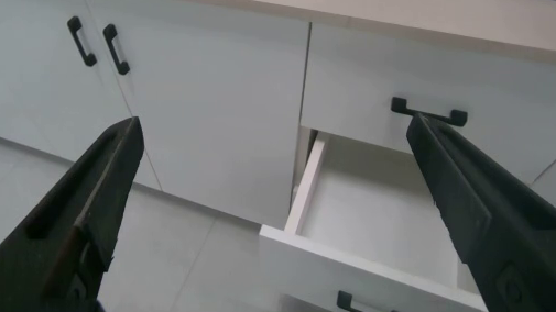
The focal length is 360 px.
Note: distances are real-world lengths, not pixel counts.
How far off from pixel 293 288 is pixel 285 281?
0.93 inches

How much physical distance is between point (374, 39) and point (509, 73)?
0.539 ft

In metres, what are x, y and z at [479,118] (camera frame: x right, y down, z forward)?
(0.277, -0.054, 0.529)

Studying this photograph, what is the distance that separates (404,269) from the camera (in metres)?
0.68

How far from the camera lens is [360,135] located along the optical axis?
24.49 inches

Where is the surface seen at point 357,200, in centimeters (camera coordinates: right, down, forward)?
(15.6, 8.9, 76.1)

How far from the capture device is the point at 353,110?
23.05 inches

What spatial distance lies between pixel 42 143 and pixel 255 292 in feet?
2.47

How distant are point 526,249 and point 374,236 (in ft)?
2.18

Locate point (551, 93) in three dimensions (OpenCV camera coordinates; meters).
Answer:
(0.331, -0.076, 0.469)

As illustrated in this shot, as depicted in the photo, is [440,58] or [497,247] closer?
[497,247]

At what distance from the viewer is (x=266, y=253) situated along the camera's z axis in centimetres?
55.5

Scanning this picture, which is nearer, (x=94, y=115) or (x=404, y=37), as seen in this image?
(x=404, y=37)

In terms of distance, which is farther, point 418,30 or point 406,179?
point 406,179

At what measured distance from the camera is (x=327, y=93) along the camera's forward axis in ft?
1.89

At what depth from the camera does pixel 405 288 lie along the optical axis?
0.51 meters

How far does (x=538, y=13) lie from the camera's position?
1.555 feet

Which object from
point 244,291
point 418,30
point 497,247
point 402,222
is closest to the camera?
point 497,247

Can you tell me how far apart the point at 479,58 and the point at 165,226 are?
90.7 cm

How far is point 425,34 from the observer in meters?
0.44

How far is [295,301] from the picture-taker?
97.7 centimetres

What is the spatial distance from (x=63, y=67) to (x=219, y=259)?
2.073ft

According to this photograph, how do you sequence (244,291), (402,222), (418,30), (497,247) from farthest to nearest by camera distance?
(244,291)
(402,222)
(418,30)
(497,247)
